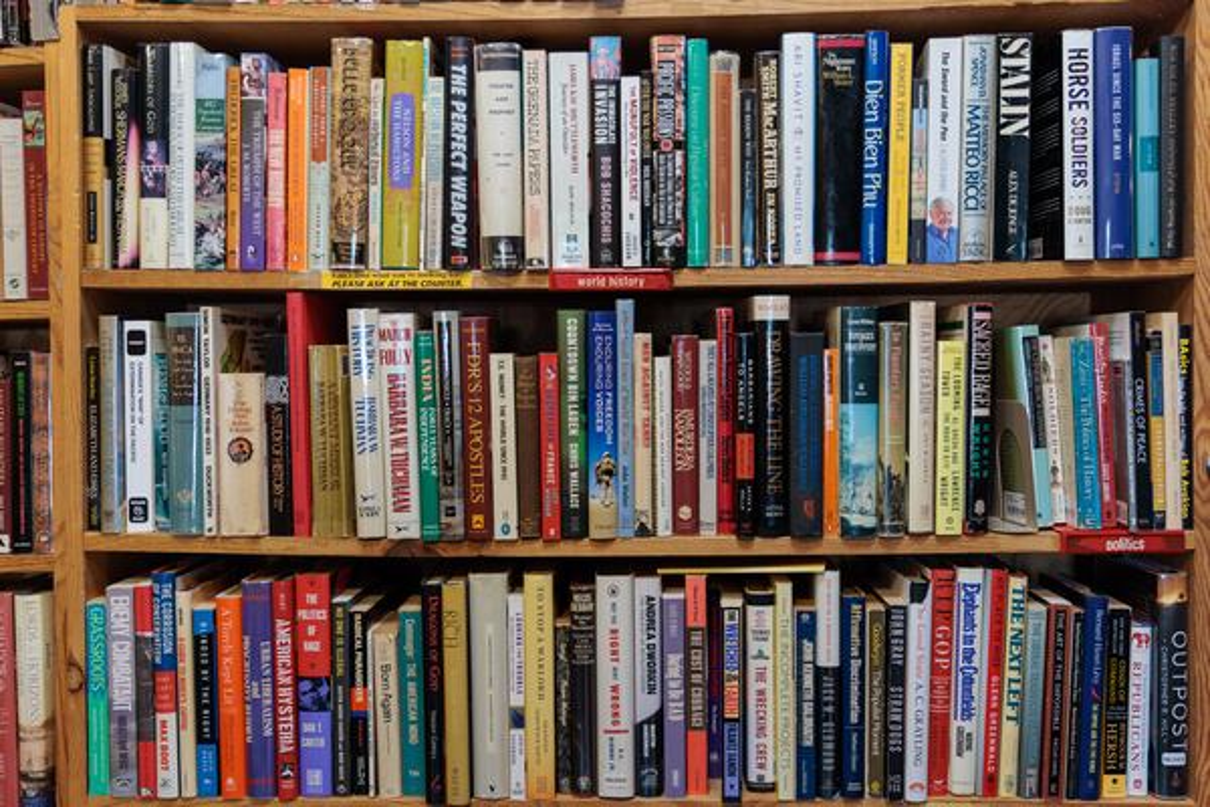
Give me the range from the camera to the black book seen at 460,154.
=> about 1.33 m
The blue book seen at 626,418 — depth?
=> about 1.33 m
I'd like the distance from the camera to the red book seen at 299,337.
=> about 1.34 m
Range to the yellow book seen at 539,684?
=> about 1.35 m
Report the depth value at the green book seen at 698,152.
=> about 1.33 m
